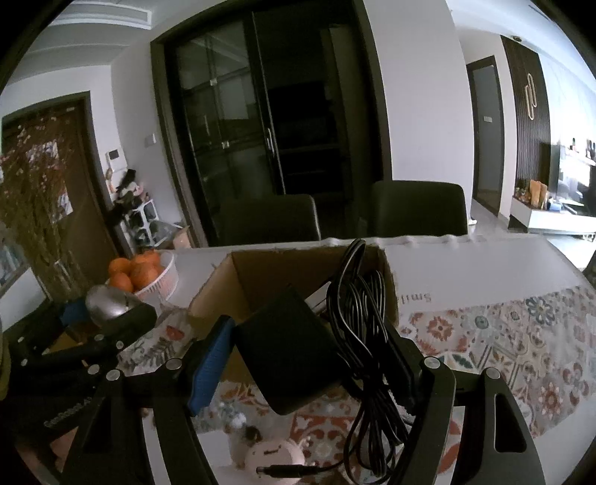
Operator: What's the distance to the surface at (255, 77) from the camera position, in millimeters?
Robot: 1144 mm or so.
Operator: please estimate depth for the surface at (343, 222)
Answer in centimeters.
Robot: About 169.8 cm.
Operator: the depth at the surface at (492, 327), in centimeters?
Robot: The camera is 29.0 cm from the surface at (492, 327).
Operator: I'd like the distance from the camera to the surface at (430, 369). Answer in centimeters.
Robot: 7.0 cm from the camera.
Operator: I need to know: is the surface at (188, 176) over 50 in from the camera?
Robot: Yes
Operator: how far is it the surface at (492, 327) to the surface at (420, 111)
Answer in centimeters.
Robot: That's roughly 126.4 cm.
